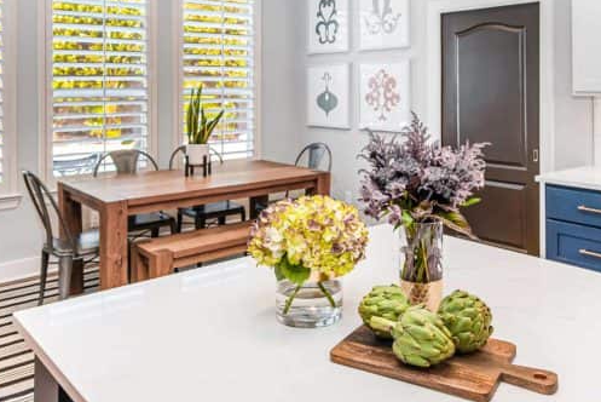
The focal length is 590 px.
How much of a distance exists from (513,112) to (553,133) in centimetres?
32

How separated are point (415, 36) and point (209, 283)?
3332mm

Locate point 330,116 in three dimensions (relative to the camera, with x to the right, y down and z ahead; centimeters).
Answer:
(29, -78, 531)

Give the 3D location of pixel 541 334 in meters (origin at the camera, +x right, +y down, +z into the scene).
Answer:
(0.49, 0.26, 1.20)

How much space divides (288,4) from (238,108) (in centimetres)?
115

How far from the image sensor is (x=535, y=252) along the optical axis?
12.4 ft

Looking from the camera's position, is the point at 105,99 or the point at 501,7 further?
the point at 105,99

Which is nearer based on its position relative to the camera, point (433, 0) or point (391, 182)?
point (391, 182)

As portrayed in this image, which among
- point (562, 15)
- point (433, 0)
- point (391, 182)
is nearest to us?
point (391, 182)

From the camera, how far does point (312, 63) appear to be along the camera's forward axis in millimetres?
5482

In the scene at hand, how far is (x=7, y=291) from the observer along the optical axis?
433cm

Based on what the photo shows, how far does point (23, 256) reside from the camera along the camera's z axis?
15.1 feet

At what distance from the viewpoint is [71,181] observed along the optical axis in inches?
164

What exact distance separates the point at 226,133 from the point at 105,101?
1.11 metres

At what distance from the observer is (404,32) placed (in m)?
4.40

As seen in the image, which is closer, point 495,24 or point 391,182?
point 391,182

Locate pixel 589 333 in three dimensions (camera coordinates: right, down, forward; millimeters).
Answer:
(591, 265, 1196)

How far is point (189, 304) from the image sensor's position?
1455 mm

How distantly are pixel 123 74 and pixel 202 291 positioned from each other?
3608 millimetres

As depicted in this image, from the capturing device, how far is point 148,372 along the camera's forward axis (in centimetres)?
113

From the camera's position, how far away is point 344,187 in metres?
5.26

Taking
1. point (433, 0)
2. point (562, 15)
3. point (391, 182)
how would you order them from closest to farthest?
1. point (391, 182)
2. point (562, 15)
3. point (433, 0)

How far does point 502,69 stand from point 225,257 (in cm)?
217
